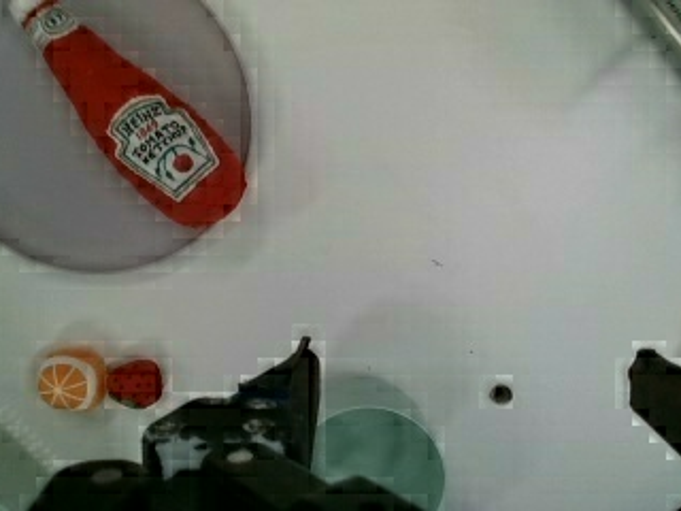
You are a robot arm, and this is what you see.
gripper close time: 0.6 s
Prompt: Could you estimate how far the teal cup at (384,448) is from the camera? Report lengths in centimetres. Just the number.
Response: 51.3

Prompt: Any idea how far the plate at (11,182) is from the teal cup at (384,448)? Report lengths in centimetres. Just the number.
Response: 35.2

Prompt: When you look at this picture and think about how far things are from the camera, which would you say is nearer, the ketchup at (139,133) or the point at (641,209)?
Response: ketchup at (139,133)

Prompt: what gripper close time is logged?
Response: The logged gripper close time is 0.6 s.

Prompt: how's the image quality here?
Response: soft, with blocky compression artifacts

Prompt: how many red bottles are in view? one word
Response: One

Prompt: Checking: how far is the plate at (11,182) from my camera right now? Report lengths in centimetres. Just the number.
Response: 50.5

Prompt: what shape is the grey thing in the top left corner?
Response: round, like a disc

